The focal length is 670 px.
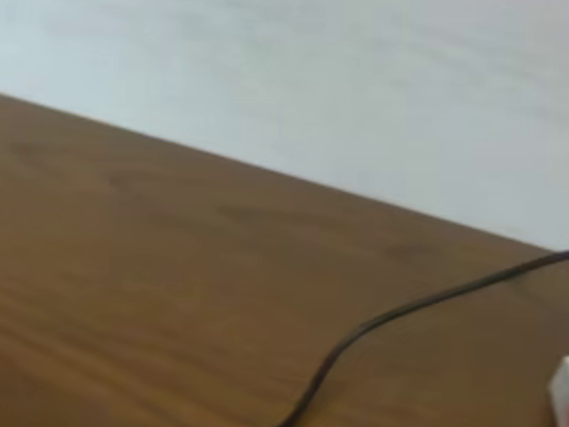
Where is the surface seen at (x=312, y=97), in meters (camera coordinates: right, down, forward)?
(0.023, -0.102, 0.604)

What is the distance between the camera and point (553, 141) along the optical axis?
58.1cm

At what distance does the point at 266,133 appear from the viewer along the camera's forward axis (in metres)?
0.625

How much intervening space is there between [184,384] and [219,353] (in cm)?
3.6

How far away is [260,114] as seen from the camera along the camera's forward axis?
619mm

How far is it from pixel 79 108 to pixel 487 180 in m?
0.392

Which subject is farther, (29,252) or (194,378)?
(29,252)

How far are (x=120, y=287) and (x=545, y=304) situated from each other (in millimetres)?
321

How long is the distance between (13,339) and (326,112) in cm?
34.9

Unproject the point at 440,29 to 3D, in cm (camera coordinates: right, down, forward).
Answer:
(12.5, -14.9, 56.2)

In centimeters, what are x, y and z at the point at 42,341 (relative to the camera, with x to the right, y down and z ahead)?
(-13.6, 7.2, 36.2)

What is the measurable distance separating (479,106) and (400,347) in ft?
0.807

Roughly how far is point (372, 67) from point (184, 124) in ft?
0.600

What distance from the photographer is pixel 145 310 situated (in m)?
0.408

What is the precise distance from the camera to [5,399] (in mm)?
319

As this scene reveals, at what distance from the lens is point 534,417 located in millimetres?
398

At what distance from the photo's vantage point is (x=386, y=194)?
62.8 centimetres

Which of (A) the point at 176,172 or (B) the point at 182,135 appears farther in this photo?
(B) the point at 182,135

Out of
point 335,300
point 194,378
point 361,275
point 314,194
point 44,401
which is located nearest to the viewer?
point 44,401

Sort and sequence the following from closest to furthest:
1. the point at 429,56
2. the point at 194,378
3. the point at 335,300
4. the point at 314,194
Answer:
the point at 194,378, the point at 335,300, the point at 429,56, the point at 314,194

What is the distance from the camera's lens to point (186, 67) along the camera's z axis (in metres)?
0.615

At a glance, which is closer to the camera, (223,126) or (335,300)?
(335,300)

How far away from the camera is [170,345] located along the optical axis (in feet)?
1.261
